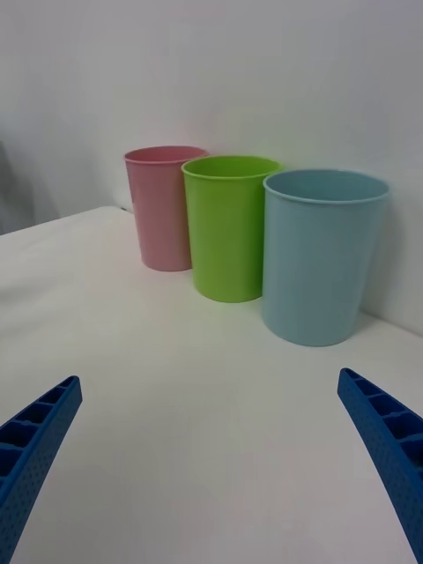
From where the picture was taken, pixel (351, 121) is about 48.2 centimeters away.
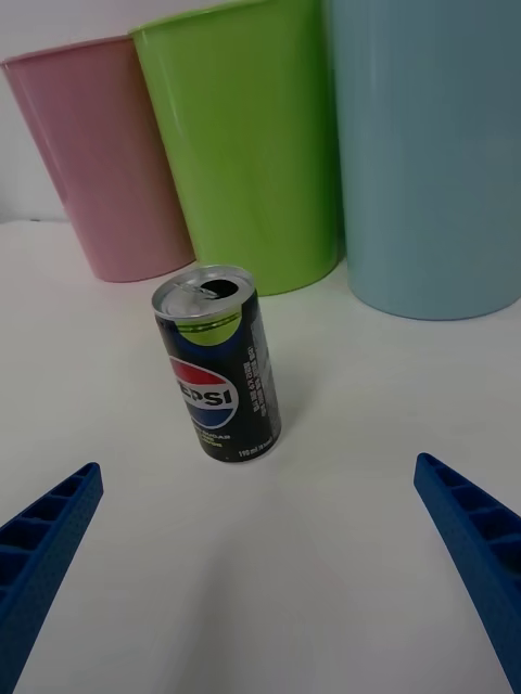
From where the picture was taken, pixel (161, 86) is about 31.7 centimeters away.
